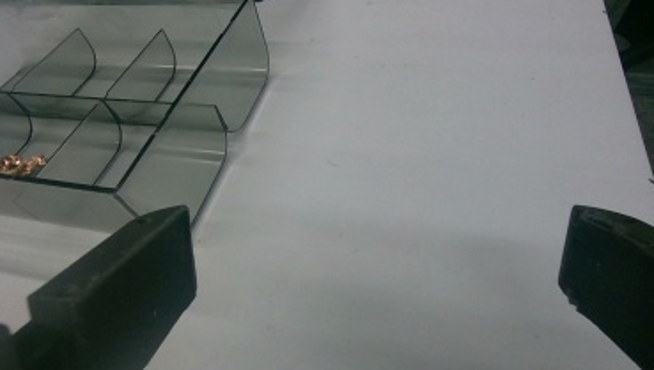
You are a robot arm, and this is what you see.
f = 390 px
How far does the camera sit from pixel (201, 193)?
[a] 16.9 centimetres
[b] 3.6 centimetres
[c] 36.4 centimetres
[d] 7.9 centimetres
a
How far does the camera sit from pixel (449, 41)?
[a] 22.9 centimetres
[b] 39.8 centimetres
a
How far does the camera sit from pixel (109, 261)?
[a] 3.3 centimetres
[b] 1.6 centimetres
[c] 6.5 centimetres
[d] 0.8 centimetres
c
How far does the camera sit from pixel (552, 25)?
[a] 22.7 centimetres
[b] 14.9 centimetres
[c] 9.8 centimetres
a
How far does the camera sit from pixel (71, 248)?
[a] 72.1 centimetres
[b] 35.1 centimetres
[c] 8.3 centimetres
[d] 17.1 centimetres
d
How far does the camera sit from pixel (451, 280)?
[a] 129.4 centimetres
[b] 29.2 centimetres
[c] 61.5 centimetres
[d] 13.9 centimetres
d
